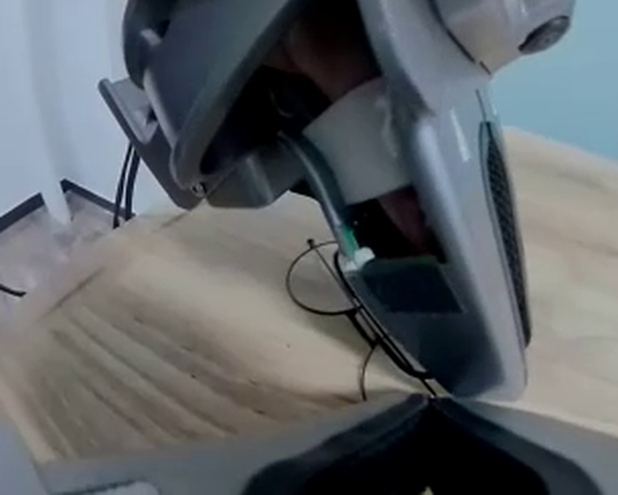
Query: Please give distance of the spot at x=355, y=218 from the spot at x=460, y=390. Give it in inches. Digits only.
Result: 3.1
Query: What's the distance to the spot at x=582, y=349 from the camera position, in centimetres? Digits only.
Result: 11.1
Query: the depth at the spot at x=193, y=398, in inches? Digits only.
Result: 5.0
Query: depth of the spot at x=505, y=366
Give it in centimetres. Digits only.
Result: 8.6
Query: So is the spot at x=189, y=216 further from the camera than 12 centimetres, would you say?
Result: Yes.
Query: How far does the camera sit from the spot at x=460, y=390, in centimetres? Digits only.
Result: 10.1
